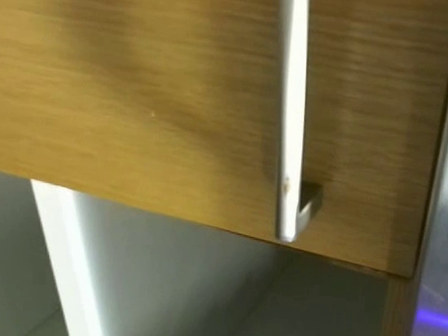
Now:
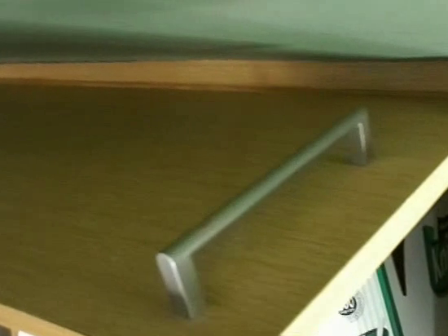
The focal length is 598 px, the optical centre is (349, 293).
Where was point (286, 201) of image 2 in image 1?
out of view
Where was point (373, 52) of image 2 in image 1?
out of view
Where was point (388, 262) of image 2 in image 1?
out of view
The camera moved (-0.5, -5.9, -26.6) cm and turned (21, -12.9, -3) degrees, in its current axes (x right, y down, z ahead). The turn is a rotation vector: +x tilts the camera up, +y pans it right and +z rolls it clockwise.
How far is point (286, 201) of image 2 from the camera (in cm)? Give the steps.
Match in image 1: out of view, so can't triangulate
Depth ≈ 34.0 cm
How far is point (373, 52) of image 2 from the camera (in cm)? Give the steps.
Match in image 1: out of view, so can't triangulate
Depth ≈ 42.7 cm
